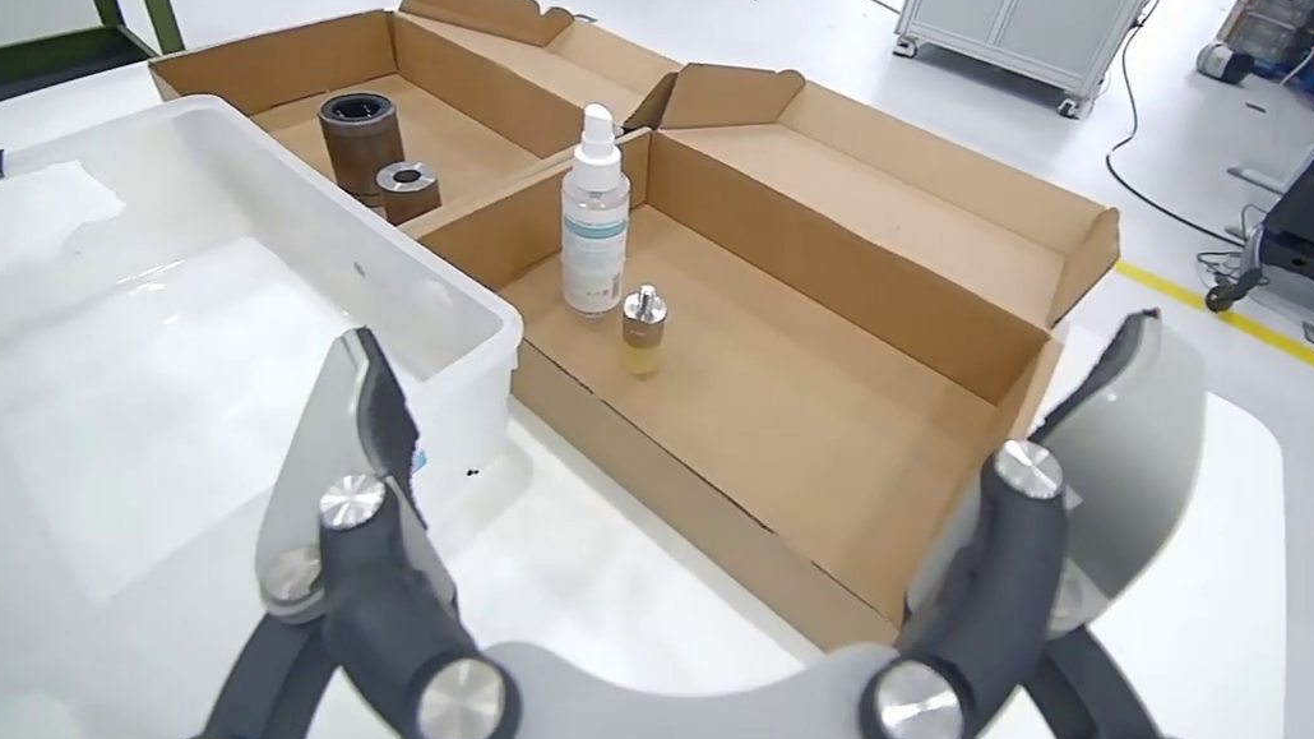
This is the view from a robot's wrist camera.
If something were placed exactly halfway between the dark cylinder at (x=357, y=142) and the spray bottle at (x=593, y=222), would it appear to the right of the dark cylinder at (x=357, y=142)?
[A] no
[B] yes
B
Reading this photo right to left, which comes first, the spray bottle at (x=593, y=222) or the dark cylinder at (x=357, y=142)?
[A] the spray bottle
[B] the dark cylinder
A
